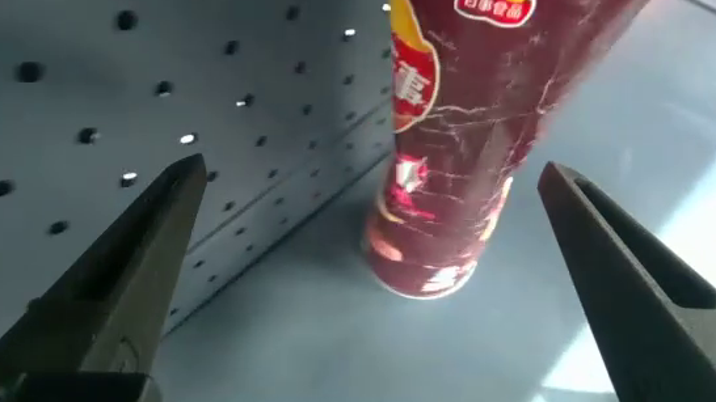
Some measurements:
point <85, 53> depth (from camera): 10.5 centimeters
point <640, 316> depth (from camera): 8.4 centimeters
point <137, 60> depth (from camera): 11.7 centimeters
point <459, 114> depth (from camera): 12.2 centimeters
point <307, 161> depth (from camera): 21.7 centimeters
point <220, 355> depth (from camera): 21.5 centimeters
